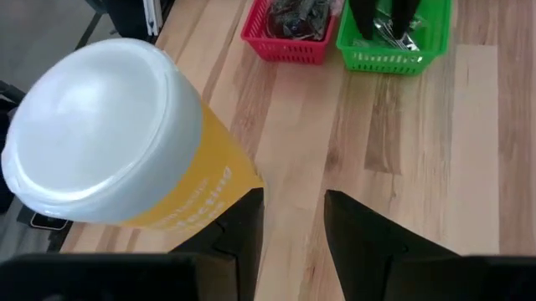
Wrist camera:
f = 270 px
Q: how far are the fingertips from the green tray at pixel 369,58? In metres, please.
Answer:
0.272 m.
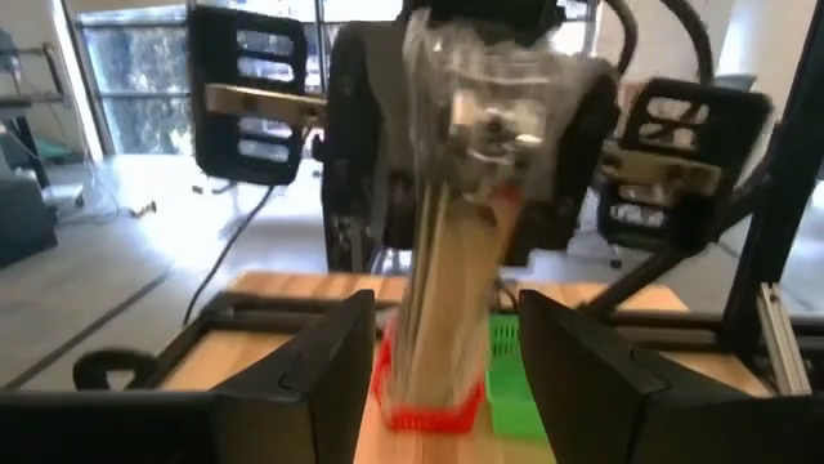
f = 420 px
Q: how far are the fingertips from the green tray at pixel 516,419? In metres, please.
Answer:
0.352 m.
